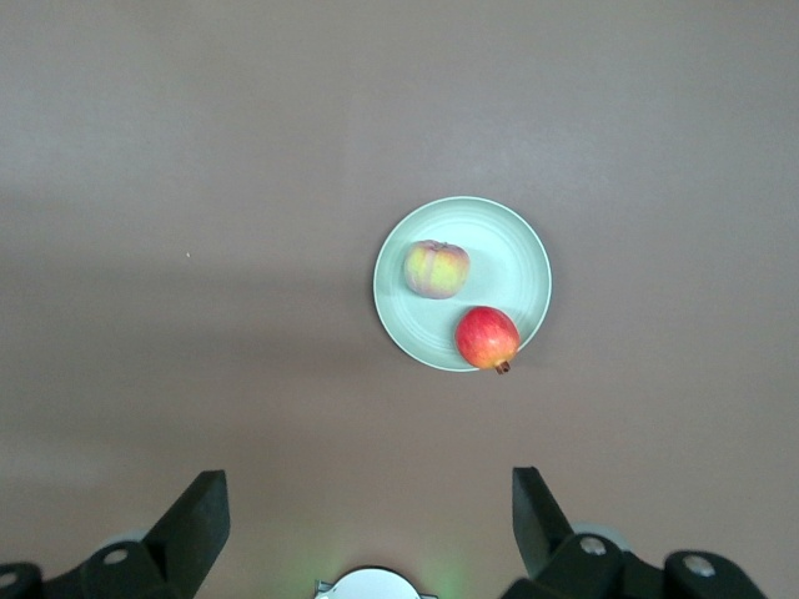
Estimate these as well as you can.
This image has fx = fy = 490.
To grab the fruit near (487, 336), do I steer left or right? Pretty sure it's right.
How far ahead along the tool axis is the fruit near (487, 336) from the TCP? About 409 mm, forward only.
